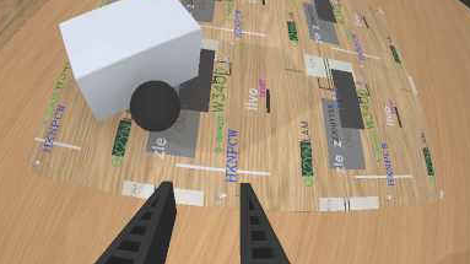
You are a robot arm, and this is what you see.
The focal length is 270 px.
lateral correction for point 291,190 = right by 59 millimetres
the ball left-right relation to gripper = left
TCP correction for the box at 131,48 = left by 67 millimetres, then up by 36 millimetres
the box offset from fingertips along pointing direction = 116 millimetres
